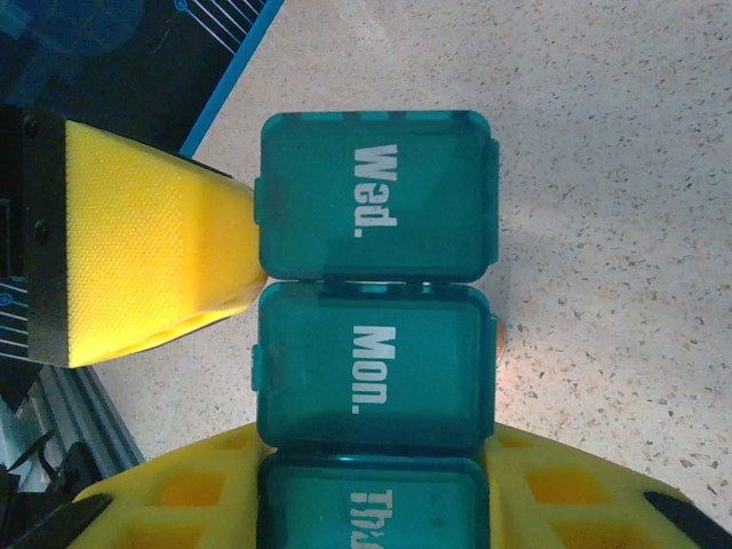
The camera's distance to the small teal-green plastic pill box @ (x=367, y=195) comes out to 2.9 inches.
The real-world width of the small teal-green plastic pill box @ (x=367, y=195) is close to 1.1 inches.
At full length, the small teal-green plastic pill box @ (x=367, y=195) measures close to 1.6 inches.
